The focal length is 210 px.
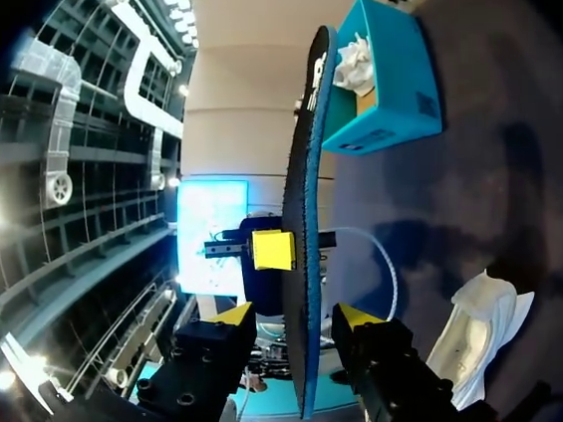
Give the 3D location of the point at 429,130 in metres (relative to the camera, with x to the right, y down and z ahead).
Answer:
(0.253, -0.147, 0.279)

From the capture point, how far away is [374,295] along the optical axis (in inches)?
19.08

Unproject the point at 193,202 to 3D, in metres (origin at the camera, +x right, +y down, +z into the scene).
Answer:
(-0.771, -0.084, 1.734)

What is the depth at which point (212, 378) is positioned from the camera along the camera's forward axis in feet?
0.190

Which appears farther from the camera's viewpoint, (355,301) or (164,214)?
(164,214)

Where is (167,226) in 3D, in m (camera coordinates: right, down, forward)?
(-3.491, 0.410, 5.756)

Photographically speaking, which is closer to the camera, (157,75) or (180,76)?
(157,75)

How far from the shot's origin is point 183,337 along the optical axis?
0.241 ft

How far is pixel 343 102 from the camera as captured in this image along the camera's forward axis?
0.600m

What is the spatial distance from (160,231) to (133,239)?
94.5cm

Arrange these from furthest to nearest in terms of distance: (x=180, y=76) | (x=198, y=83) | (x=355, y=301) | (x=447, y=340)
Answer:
1. (x=180, y=76)
2. (x=198, y=83)
3. (x=355, y=301)
4. (x=447, y=340)

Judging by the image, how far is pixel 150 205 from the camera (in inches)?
211.30

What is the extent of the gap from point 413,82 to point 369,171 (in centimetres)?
32.3

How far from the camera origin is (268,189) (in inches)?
77.29

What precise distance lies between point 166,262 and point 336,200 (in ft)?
20.930

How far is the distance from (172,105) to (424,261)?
617.0cm

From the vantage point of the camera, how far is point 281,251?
0.120 meters

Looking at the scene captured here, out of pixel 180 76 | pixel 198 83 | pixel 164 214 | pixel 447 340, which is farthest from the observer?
pixel 164 214

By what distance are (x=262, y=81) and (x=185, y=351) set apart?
7.121 feet

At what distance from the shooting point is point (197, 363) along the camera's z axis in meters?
0.064

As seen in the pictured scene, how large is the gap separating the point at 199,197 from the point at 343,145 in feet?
4.953

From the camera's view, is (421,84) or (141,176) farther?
(141,176)

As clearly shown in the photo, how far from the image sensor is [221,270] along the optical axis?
1.780 meters
